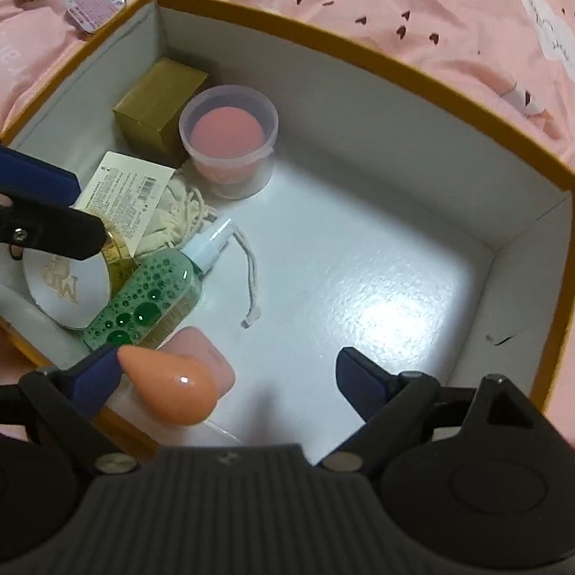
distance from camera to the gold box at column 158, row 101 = 9.2 in
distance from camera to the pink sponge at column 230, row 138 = 9.3 in
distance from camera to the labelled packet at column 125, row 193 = 9.7 in
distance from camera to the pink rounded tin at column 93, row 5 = 10.6 in
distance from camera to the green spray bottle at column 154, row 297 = 8.3 in
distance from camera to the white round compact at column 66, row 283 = 8.4 in
